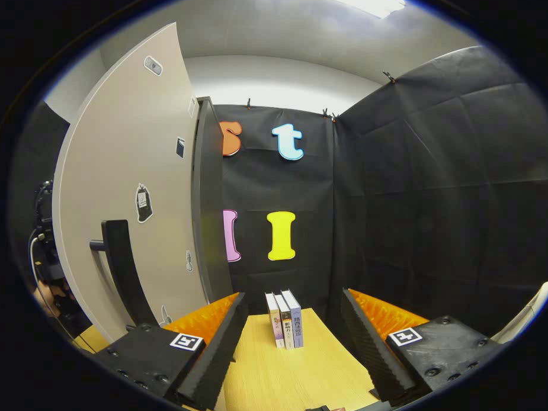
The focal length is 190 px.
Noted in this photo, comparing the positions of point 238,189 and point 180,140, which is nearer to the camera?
point 180,140

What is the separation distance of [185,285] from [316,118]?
124.8cm

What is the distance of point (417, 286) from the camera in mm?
474

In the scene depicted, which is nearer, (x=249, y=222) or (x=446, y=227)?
(x=446, y=227)

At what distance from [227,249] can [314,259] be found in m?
0.500

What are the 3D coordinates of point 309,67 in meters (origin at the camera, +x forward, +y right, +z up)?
(1.203, 0.266, 1.349)

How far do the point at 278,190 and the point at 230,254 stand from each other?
1.529 ft

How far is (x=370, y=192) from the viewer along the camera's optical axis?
0.788 meters

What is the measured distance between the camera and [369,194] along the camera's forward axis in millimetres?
796

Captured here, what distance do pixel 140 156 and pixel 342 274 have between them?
3.515 feet

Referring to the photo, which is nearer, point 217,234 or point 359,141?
point 217,234

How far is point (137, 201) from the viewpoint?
17.4 centimetres

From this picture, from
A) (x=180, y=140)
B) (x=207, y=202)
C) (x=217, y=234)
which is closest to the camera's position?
(x=180, y=140)

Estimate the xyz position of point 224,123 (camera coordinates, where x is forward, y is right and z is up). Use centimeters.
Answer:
(95.4, -28.5, 52.0)

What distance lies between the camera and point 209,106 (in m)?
0.428

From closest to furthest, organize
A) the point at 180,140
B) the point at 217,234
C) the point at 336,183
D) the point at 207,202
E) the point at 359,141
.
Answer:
the point at 180,140 < the point at 207,202 < the point at 217,234 < the point at 359,141 < the point at 336,183

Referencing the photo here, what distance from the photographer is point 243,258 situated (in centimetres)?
96.2

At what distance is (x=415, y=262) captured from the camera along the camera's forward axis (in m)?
0.511

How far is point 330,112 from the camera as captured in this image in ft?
3.871

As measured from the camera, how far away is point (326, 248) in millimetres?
1060

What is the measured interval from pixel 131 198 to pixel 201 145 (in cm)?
28.5

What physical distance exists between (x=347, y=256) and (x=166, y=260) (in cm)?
90.8

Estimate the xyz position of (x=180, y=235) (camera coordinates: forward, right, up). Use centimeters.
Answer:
(30.8, -16.9, -6.1)
